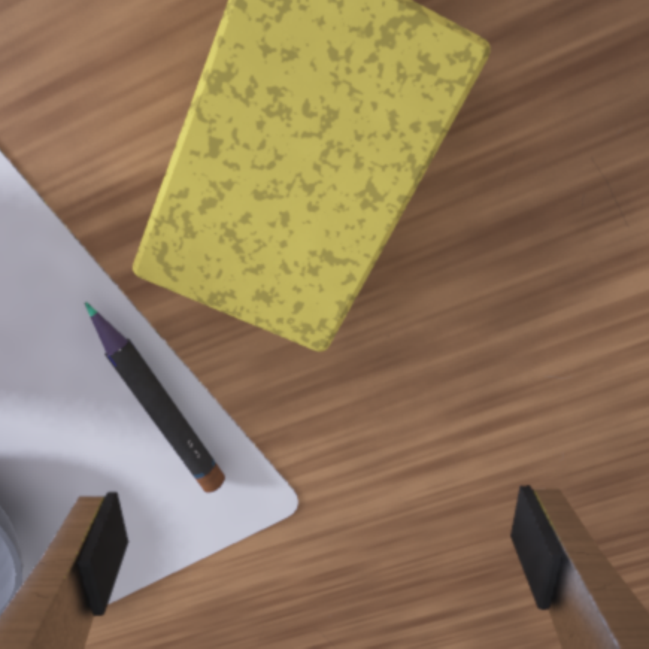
In the comparison of the sponge seen at (303, 140) and the pen, the gripper's nearest is the sponge.
Pixel (354, 442) sits 5.7 in from the gripper's fingertips.
